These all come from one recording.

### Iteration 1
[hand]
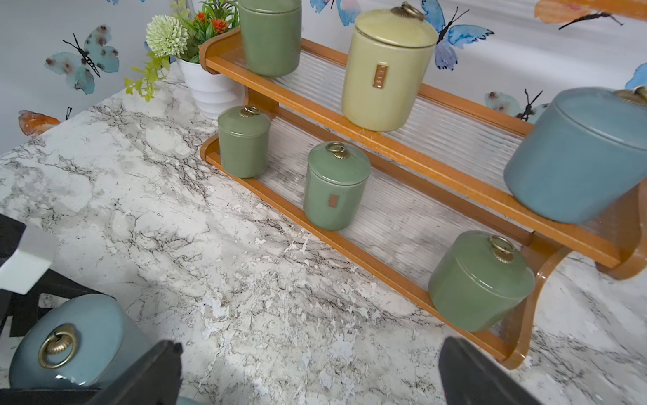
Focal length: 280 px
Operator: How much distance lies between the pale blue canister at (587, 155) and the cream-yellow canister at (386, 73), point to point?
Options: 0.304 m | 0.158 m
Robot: 0.158 m
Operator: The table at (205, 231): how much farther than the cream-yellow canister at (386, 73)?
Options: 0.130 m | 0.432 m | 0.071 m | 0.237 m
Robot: 0.130 m
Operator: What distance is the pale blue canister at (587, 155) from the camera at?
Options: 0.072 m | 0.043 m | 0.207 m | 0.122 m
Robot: 0.207 m

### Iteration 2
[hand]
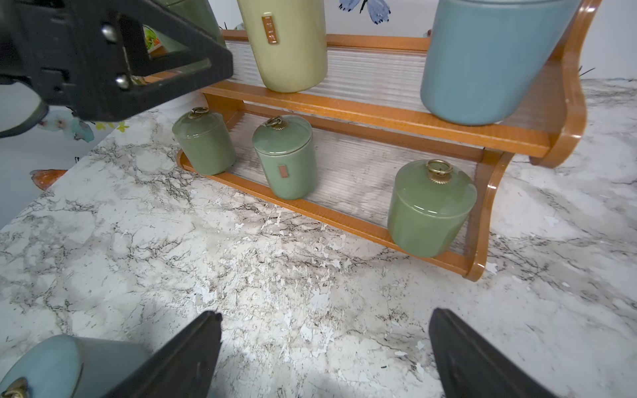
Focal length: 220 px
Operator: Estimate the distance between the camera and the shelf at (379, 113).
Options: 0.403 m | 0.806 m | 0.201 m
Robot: 0.201 m
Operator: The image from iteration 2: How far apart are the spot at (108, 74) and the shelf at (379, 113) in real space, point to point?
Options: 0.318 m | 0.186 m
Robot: 0.186 m
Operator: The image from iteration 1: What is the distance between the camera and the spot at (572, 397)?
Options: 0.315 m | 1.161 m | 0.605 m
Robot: 0.315 m
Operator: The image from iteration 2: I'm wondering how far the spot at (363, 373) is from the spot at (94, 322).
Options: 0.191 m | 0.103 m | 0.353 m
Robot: 0.353 m
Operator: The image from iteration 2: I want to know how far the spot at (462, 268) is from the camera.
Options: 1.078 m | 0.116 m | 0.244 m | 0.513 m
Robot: 0.244 m
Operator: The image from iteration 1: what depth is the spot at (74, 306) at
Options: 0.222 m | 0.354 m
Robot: 0.222 m
